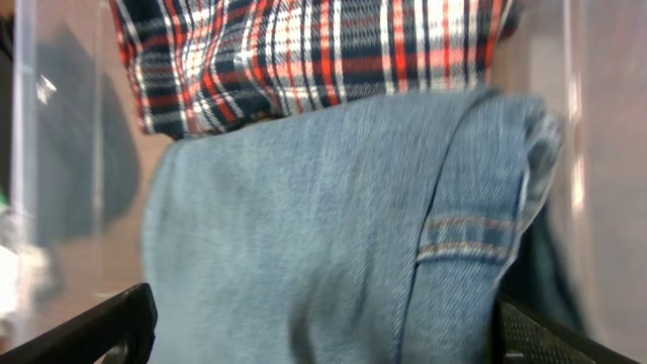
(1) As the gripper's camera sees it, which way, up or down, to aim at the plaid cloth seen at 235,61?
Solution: up
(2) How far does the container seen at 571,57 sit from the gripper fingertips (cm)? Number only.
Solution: 21.0
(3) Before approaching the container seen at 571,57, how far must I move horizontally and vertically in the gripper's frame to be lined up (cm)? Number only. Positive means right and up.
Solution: (14.9, 5.8)
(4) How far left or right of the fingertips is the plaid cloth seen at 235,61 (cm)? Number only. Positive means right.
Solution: -4.7
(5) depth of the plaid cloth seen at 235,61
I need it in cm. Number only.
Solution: 17.5
